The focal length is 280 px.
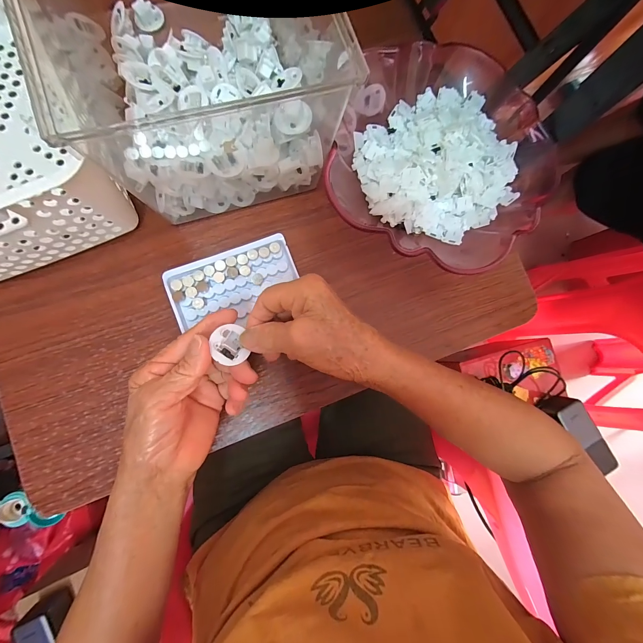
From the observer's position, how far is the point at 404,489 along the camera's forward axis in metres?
0.323

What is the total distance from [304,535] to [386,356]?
20.8 cm

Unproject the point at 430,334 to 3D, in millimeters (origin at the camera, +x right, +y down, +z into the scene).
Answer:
(126, 15, 325)

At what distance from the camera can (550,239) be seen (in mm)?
1068

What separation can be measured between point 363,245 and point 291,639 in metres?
0.344

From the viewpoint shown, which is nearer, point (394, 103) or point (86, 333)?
point (86, 333)

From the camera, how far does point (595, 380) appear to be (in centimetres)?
89.2

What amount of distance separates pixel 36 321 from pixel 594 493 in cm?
50.8

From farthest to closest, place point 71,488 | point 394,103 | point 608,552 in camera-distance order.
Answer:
1. point 394,103
2. point 71,488
3. point 608,552

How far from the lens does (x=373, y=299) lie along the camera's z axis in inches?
12.95

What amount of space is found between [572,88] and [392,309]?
0.912 ft

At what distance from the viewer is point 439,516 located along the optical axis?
0.324m

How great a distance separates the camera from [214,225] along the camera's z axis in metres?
0.315

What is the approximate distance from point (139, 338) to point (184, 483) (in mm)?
153

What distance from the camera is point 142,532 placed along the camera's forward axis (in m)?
0.205

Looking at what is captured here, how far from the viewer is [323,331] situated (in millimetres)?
190

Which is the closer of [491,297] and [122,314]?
[122,314]

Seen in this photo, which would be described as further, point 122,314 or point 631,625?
point 122,314

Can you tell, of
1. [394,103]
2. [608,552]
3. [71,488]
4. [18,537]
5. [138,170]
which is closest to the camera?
[608,552]

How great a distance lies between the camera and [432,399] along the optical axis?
0.680 feet

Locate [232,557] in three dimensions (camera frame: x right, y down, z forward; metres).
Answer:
(-0.092, 0.244, 0.289)

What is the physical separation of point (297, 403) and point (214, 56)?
15.27 inches

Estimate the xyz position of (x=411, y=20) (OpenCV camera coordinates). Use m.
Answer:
(0.121, -0.405, 0.377)
